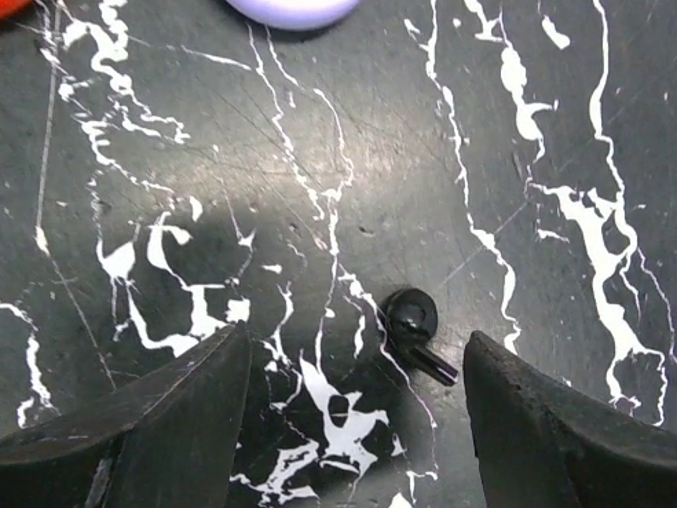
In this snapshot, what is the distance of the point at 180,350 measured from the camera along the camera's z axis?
0.488 ft

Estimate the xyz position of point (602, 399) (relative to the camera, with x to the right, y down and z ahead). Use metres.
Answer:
(0.089, 0.049, 0.176)

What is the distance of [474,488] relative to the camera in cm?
16.8

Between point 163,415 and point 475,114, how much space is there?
124 millimetres

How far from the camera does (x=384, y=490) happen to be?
162 millimetres

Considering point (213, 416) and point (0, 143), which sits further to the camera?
point (0, 143)

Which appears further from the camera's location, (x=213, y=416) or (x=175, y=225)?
(x=175, y=225)

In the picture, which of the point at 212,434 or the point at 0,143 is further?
the point at 0,143

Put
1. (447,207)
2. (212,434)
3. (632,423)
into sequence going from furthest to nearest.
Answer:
(447,207) > (212,434) > (632,423)

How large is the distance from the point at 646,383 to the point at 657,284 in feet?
0.113

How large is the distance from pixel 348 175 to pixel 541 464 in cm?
9.8

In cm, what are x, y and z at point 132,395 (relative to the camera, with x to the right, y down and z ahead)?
(-3.5, 2.5, 9.4)

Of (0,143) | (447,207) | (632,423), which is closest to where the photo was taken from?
(632,423)

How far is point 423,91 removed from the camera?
0.160m

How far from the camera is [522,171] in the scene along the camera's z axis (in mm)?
167

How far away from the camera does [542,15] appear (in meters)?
0.166

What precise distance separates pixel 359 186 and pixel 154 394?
0.086 meters

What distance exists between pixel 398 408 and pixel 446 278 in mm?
42

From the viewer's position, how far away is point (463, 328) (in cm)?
16.5

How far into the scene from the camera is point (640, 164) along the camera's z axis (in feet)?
0.575

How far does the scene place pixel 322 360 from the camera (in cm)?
15.7

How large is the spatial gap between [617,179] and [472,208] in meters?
0.053

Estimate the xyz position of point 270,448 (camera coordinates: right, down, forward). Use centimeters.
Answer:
(-2.0, 5.6, 15.5)
